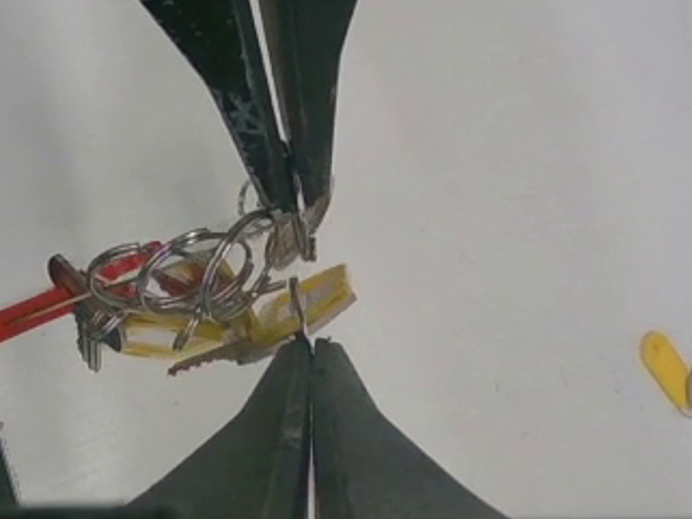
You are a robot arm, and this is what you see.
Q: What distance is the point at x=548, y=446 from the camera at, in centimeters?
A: 42.6 cm
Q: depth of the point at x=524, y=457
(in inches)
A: 16.5 in
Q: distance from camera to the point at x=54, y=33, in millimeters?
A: 343 mm
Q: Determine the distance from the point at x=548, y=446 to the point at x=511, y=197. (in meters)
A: 0.129 m
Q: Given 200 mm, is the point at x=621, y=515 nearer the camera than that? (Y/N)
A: N
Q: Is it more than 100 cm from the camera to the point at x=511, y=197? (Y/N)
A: N
